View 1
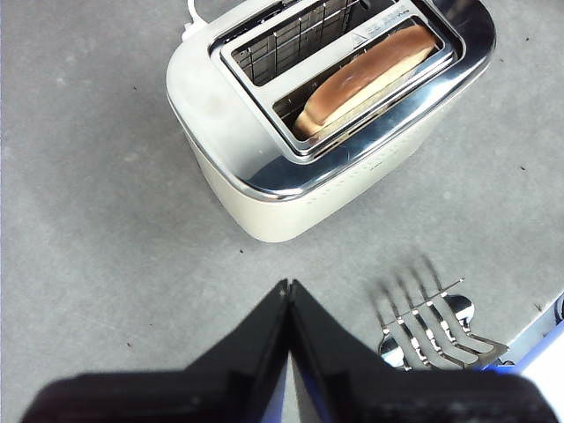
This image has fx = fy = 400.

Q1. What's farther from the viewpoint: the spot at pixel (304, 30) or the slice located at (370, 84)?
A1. spot at pixel (304, 30)

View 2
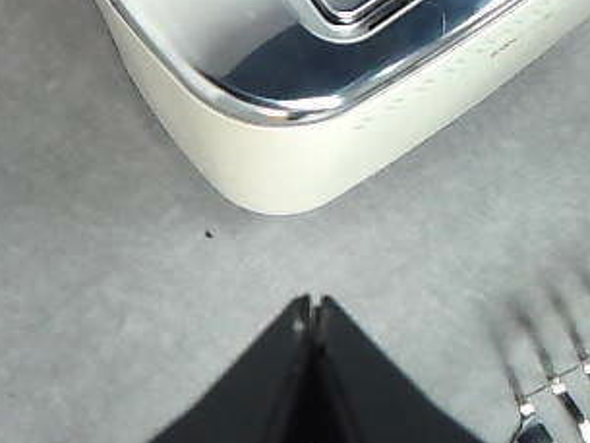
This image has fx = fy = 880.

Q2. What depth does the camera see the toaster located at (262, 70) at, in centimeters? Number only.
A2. 26.9

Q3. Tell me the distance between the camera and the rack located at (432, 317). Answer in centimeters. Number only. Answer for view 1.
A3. 43.3

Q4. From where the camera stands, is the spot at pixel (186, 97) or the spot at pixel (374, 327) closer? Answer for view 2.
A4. spot at pixel (186, 97)

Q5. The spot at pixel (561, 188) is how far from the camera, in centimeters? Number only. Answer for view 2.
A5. 45.7

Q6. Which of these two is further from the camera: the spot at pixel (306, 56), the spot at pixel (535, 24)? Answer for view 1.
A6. spot at pixel (535, 24)

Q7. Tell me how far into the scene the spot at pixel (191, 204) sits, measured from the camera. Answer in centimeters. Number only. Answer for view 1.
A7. 45.6

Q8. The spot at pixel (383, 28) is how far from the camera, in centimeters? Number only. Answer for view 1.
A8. 31.3

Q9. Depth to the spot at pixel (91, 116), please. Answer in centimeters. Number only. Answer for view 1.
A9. 47.9

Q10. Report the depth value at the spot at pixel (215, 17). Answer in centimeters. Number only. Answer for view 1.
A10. 52.3

